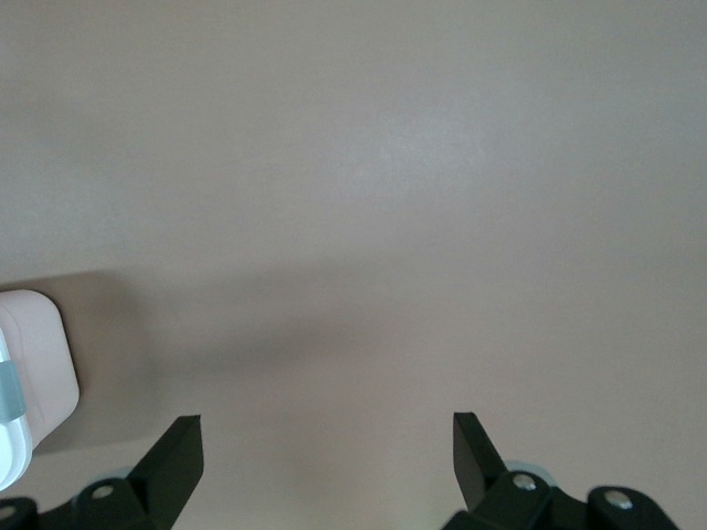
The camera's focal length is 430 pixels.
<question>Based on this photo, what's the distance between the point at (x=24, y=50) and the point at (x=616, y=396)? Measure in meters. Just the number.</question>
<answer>0.94</answer>
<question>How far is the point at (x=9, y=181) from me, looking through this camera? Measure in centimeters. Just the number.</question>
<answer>57</answer>
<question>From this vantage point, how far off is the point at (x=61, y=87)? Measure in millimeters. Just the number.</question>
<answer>556</answer>
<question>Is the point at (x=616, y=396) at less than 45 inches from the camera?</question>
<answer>Yes.</answer>
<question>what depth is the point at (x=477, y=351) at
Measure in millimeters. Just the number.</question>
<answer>608</answer>
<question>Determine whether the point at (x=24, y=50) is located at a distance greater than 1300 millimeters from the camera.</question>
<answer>No.</answer>
